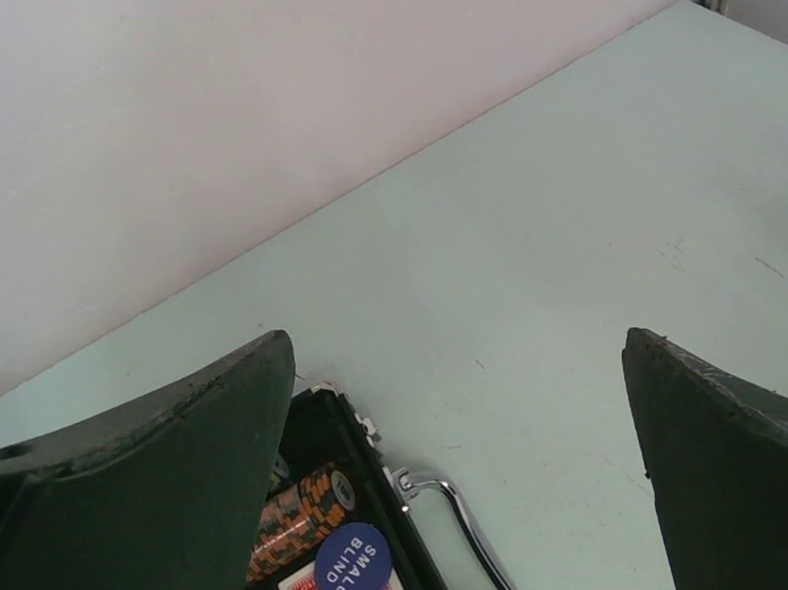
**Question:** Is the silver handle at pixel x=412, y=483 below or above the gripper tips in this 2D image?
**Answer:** Below

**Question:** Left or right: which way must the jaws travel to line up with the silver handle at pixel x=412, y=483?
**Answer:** Left

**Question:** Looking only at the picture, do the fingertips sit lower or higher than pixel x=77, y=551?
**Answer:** Higher

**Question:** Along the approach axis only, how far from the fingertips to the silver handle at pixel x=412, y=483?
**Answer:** About 4.8 cm

